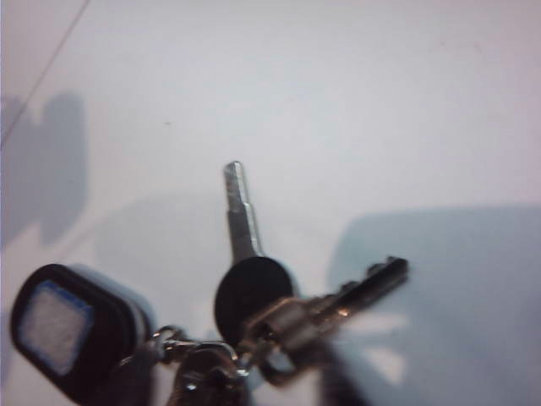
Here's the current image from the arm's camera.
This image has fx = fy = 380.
the spot at 505,200 camera distance (inches):
4
Euclidean distance the spot at 118,167 to the keys at 278,325 (inches):
4
the spot at 472,202 camera range (inches):
4
the spot at 265,390 depth (from camera) (inches):
4
deeper of the keys at 278,325 and the spot at 245,224:
spot at 245,224
which farther the spot at 423,381 vs the spot at 118,167:
spot at 118,167
lens-to-spot at 449,145 distance (inches):
4
